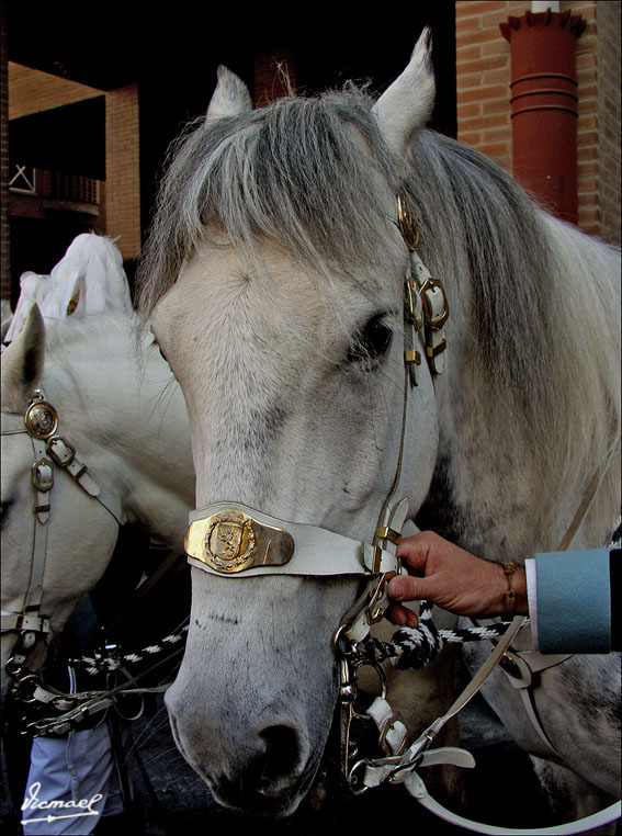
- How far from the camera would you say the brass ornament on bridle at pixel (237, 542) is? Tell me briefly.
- Its depth is about 99.0 centimeters.
